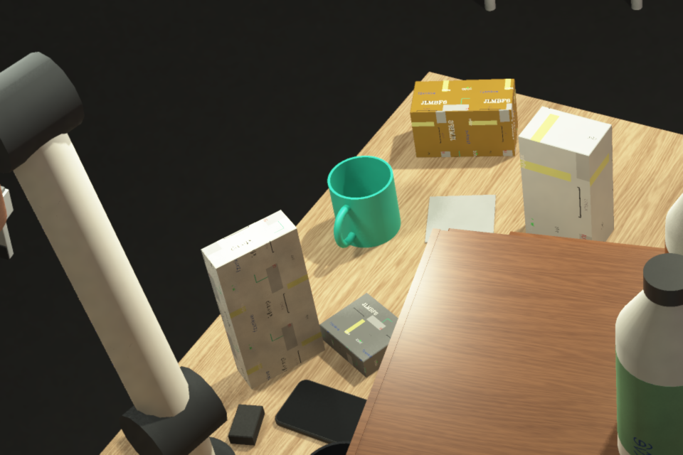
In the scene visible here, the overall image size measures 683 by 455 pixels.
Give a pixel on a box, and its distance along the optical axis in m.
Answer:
(361,333), 1.621 m

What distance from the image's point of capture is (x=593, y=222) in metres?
1.654

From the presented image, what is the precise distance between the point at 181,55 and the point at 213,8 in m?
0.224

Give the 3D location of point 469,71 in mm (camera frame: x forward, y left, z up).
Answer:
(3458, -321, 392)

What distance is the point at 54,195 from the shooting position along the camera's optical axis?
1250mm

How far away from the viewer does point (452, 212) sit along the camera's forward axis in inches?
70.46

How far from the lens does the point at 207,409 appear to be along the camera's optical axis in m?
1.421

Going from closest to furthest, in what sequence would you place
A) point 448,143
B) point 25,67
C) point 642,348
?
point 642,348
point 25,67
point 448,143

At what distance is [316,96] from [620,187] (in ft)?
5.811

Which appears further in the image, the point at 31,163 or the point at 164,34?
the point at 164,34

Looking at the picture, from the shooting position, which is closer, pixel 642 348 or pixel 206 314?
pixel 642 348

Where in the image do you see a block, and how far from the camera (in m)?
(246, 424), 1.561 m

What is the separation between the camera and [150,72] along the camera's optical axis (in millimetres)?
3663

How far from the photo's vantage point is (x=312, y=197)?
319.3cm

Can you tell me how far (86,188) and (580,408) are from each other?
0.554 metres

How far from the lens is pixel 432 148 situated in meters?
1.867

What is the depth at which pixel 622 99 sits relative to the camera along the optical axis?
3.289 m

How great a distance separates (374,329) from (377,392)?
0.673 m

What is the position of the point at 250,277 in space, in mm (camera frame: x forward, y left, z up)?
(1518, 101, -55)
